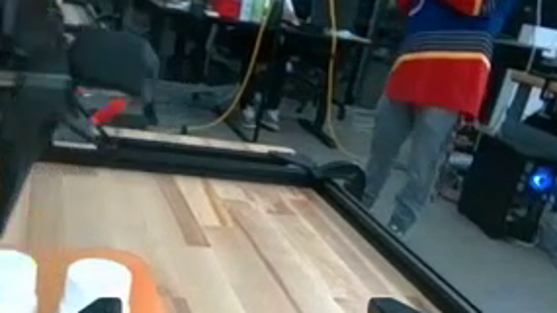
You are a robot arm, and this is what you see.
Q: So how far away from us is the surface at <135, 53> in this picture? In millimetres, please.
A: Approximately 294 millimetres
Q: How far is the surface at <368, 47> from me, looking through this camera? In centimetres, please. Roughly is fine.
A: Approximately 452 centimetres
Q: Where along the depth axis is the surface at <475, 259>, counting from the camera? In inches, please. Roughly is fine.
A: Approximately 129 inches
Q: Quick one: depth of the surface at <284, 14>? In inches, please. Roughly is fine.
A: Approximately 149 inches
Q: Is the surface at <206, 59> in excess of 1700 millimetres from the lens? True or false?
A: True
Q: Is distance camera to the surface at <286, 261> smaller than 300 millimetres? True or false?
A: False
